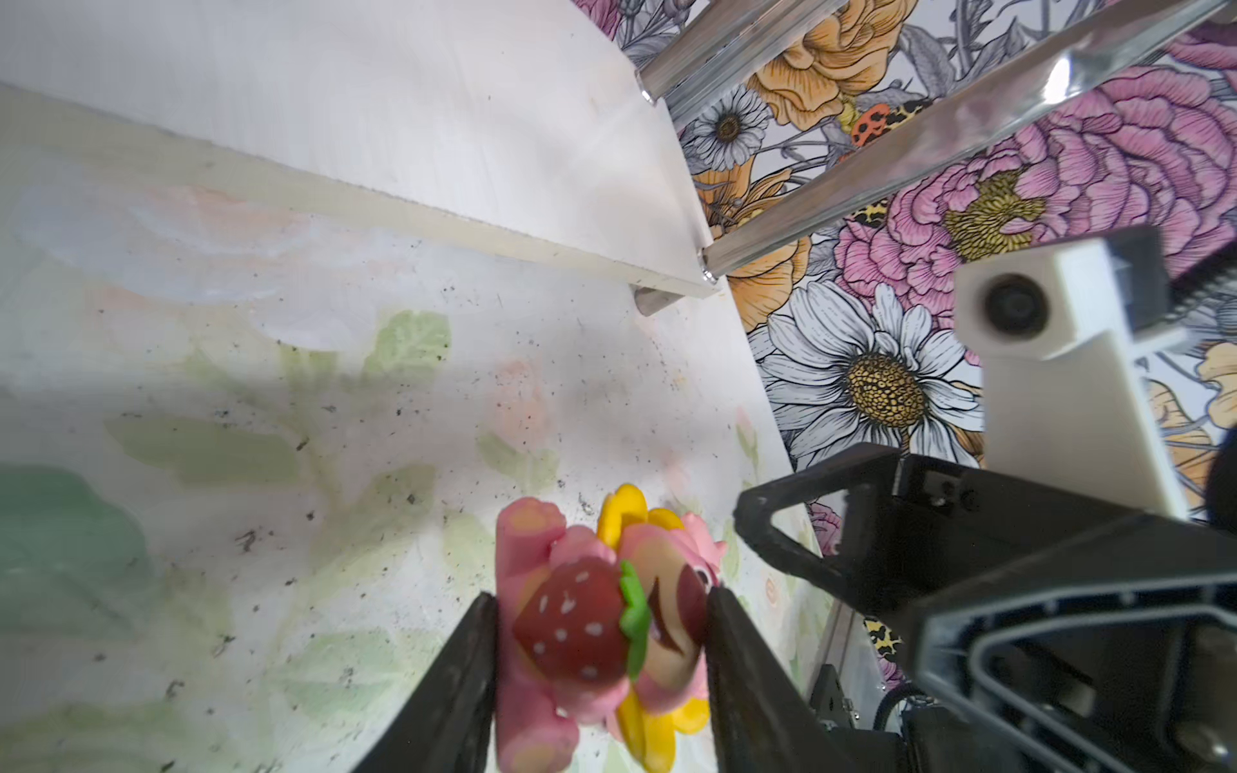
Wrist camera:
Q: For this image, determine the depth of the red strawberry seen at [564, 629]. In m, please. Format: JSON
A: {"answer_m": 0.073}
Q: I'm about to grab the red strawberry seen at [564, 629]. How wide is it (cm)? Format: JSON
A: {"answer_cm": 1.9}
